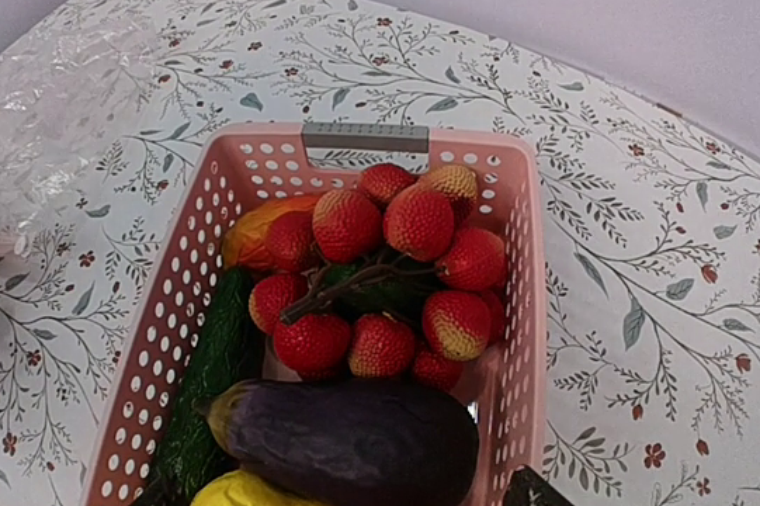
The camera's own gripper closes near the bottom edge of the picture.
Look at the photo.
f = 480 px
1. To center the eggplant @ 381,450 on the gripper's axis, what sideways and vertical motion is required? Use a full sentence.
It's 1.8 cm right and 7.9 cm down in the gripper's frame.
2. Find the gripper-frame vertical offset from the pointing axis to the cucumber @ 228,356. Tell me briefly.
Move the gripper 8.4 cm down.
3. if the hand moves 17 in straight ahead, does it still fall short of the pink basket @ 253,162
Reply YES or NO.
NO
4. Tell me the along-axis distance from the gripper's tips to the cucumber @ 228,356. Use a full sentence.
To be level with the cucumber @ 228,356, the gripper must still advance 15.7 cm.
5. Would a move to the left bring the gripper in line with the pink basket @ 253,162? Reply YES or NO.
YES
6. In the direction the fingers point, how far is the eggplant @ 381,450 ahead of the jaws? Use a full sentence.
To be level with the eggplant @ 381,450, the gripper must still advance 8.2 cm.
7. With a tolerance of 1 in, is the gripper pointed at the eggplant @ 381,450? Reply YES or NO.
NO
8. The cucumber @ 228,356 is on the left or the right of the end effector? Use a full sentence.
To reach the cucumber @ 228,356, the hand has to go left.
